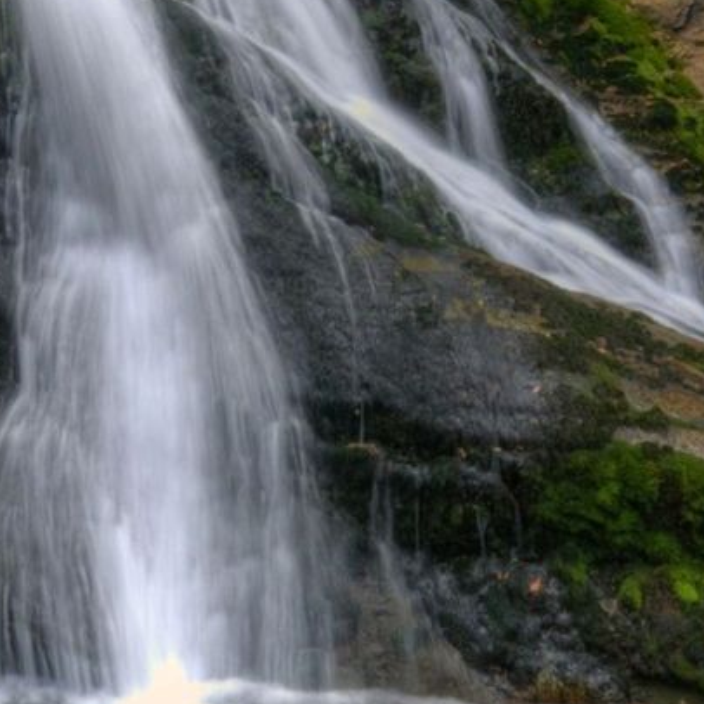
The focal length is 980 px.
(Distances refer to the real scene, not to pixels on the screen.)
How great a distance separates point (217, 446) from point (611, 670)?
2.66 metres

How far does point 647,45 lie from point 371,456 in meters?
7.69

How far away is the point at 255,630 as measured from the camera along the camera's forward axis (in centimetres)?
577

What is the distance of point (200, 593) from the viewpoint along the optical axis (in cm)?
585

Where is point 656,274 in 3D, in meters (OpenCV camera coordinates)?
(2.75, -0.69, 9.13)

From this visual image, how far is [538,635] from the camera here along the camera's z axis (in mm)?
5677

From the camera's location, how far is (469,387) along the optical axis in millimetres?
6160

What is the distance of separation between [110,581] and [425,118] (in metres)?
5.60

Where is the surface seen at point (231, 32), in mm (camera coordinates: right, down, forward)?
(-986, -2603, 8084)

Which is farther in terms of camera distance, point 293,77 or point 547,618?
point 293,77

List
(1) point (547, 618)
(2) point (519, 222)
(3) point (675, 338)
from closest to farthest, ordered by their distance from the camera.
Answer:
(1) point (547, 618) < (3) point (675, 338) < (2) point (519, 222)

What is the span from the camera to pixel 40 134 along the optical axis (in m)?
6.73

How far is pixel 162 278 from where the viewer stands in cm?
657

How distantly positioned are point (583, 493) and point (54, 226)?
3832 millimetres

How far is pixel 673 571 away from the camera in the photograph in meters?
5.75

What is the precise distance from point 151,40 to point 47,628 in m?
4.45

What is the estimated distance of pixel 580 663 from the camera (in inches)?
219

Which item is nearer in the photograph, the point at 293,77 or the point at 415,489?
the point at 415,489

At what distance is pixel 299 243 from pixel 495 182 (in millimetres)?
3238

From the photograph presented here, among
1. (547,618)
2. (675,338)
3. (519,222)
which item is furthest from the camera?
(519,222)

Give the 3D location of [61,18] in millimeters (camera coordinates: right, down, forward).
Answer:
(-2157, -2475, 7291)

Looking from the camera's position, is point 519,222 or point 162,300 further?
point 519,222

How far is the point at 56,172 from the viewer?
22.0 ft
